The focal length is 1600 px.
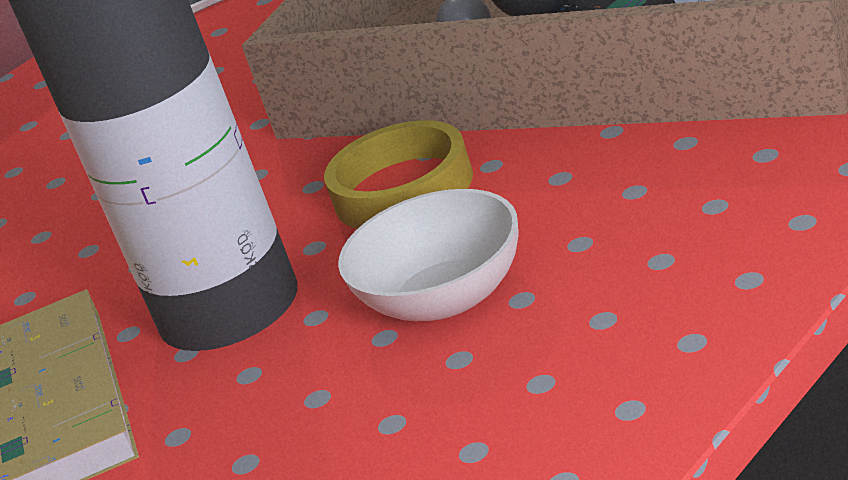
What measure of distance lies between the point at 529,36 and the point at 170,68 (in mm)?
255

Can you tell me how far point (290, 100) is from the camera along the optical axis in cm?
110.2

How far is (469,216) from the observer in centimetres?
91.9

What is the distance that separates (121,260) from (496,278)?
300 millimetres

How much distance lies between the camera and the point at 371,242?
91.6cm

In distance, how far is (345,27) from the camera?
3.906 ft

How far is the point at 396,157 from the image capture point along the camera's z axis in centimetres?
104.5

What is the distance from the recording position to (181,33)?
33.22 inches

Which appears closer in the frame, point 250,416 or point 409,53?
point 250,416

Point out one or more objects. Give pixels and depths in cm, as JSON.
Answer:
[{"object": "bowl", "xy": [431, 254], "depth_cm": 92.4}]

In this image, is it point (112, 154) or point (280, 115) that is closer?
point (112, 154)

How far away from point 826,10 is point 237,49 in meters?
0.536

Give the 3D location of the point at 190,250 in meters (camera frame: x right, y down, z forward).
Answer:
(-0.129, 0.006, 0.885)

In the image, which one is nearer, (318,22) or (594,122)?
(594,122)

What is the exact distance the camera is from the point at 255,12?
4.405ft

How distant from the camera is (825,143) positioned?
0.921 metres

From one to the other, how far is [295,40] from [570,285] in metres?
0.304

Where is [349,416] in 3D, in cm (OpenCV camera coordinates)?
(-3.9, 9.2, 82.9)
